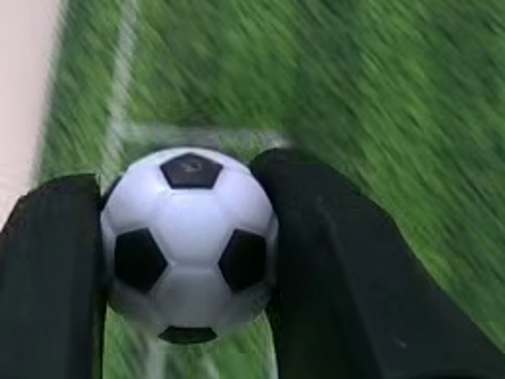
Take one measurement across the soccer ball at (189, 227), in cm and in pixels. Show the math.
Actual span ~ 2.2 cm
Endpoints: (189, 149), (189, 342)
Span in the image = 342 - 149 = 193 px
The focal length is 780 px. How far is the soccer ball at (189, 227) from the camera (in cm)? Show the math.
Distance from the camera = focal length * actual span / span in the image = 780 * 2.2 / 193 = 8.9 cm
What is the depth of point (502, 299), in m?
0.119
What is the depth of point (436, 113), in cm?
13.0
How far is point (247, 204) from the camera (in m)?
0.086
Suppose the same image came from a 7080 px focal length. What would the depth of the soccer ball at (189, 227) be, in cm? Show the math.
Distance from the camera = focal length * actual span / span in the image = 7080 * 2.2 / 193 = 80.7 cm
